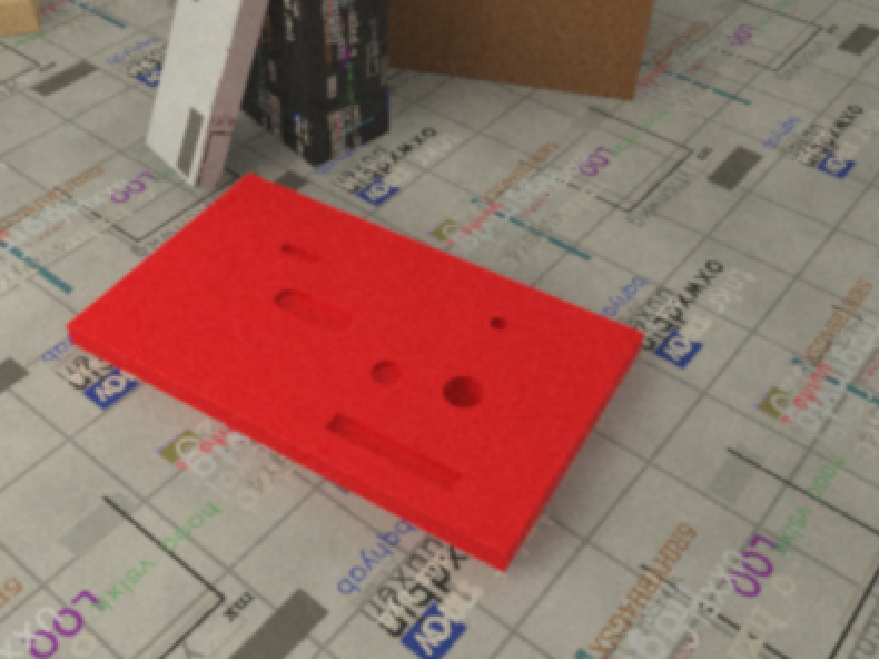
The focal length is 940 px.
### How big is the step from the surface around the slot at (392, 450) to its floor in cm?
0.4 cm

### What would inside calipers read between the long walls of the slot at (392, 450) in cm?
0.8 cm

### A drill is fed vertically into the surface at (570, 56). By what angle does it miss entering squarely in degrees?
90 deg

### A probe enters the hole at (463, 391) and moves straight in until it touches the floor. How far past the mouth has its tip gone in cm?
0.9 cm

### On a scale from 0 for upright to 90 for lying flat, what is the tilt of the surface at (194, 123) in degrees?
25 deg

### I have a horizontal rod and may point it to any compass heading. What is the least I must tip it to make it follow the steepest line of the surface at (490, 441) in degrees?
0 deg

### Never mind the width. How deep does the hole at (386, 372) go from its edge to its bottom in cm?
0.4 cm

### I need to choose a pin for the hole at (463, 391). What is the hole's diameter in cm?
1.5 cm

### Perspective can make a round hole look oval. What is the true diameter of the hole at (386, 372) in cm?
1.2 cm

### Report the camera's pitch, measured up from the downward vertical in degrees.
44 deg

